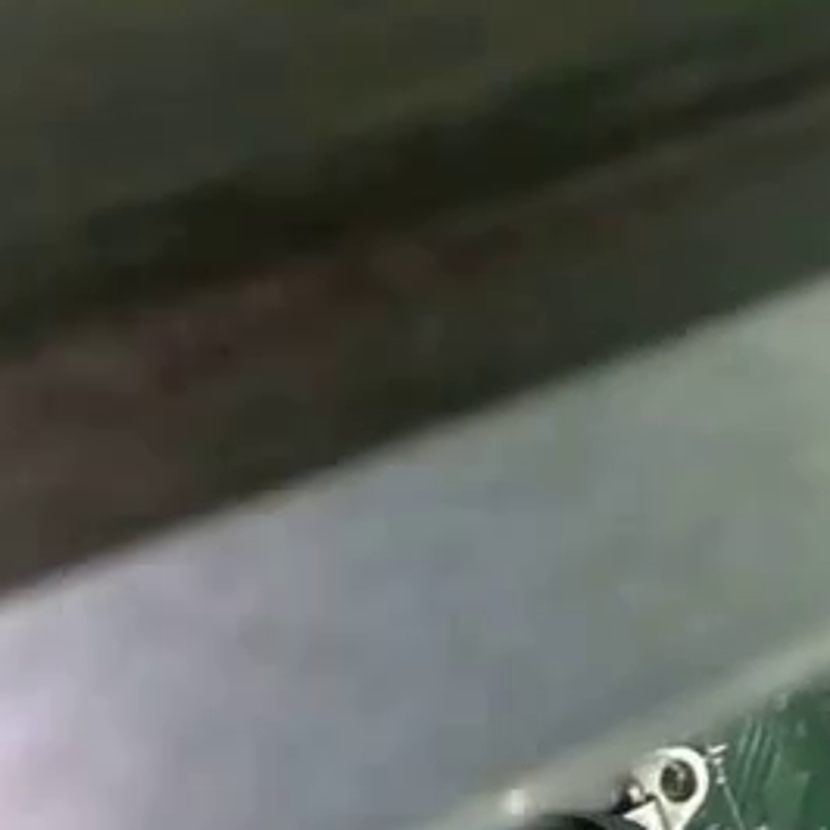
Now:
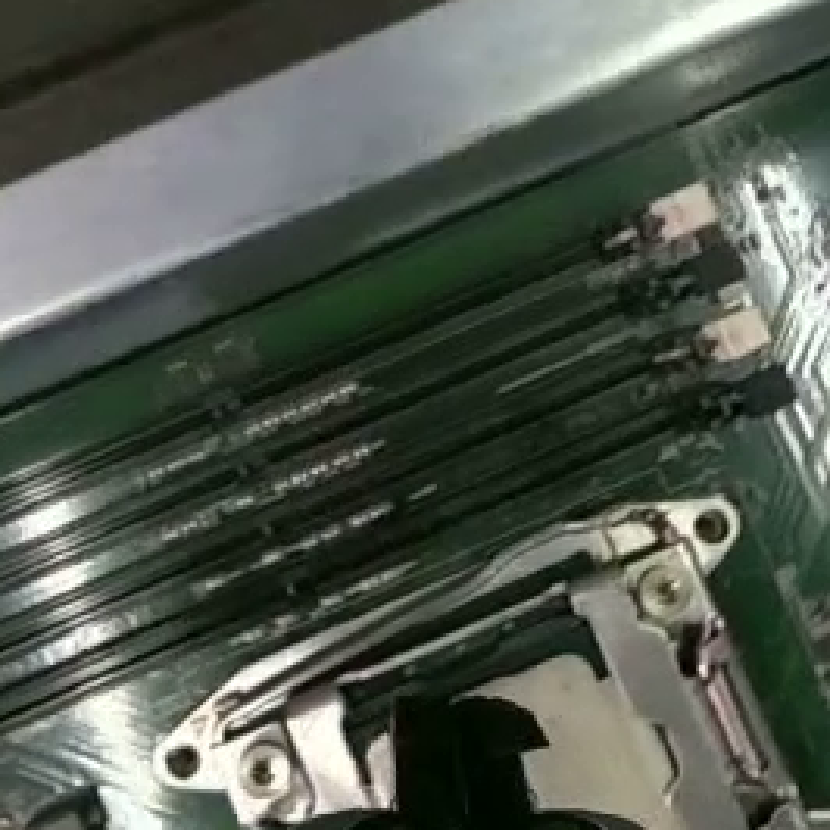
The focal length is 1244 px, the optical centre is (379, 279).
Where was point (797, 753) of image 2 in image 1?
out of view
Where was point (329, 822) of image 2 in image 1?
out of view
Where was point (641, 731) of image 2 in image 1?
out of view
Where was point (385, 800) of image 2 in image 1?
out of view
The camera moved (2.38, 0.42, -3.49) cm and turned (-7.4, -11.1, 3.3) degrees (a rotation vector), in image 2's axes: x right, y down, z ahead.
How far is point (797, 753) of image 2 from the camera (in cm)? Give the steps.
In image 1: out of view, so can't triangulate
Depth by eye ≈ 20.2 cm
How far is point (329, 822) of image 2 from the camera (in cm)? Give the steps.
In image 1: out of view, so can't triangulate
Depth by eye ≈ 12.2 cm
